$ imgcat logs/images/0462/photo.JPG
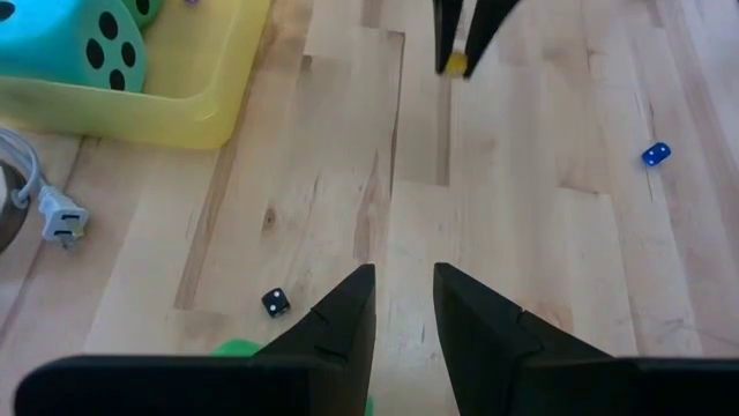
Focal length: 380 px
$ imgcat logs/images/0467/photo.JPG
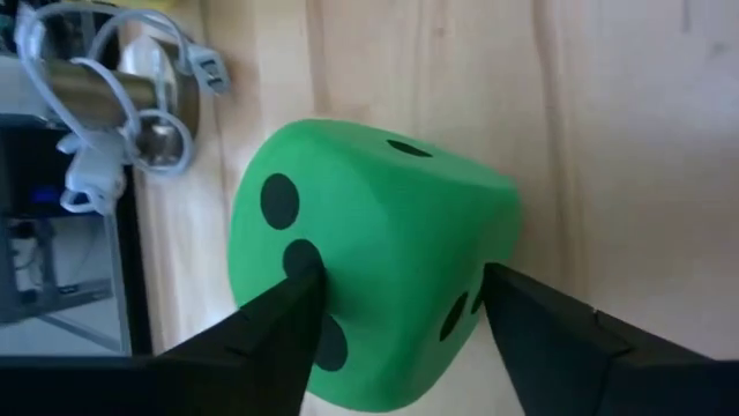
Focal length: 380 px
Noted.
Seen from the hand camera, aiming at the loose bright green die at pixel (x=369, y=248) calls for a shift up.
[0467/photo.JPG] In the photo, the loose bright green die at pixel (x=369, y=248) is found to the left of the gripper.
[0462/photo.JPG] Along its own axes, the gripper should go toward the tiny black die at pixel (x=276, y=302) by 69 millimetres to the left and 74 millimetres down.
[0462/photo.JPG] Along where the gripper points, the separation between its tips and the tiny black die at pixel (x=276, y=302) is 98 millimetres.
